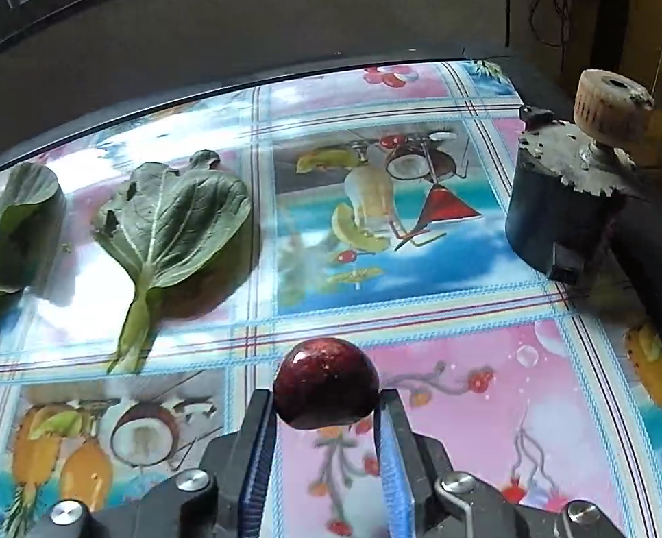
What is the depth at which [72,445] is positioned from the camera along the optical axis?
152 mm

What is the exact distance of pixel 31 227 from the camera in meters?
0.234

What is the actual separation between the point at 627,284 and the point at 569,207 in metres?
0.061

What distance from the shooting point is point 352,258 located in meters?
0.207

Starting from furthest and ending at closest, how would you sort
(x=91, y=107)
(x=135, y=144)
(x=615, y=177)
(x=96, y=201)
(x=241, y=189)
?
(x=91, y=107) → (x=135, y=144) → (x=96, y=201) → (x=241, y=189) → (x=615, y=177)

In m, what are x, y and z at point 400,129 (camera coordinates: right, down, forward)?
(0.045, -0.090, 0.258)

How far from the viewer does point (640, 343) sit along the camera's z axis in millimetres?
152

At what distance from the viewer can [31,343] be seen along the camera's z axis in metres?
0.195

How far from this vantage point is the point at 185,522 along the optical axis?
2.51 inches

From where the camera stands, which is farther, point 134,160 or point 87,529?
point 134,160

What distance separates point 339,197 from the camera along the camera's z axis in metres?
0.235

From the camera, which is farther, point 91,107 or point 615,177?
point 91,107

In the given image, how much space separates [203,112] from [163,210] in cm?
10.4

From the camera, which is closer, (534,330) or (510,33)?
(534,330)

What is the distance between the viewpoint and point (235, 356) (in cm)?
17.7

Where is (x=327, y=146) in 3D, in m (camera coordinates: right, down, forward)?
(-0.002, -0.077, 0.256)

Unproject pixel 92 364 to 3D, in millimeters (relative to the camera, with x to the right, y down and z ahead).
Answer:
(-118, 46, 182)

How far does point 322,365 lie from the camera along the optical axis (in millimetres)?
112

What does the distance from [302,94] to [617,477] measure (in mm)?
295

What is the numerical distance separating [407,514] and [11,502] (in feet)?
0.611

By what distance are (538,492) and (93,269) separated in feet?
0.837

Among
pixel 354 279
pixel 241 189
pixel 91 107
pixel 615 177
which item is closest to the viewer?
pixel 615 177

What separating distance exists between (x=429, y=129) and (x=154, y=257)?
182 mm
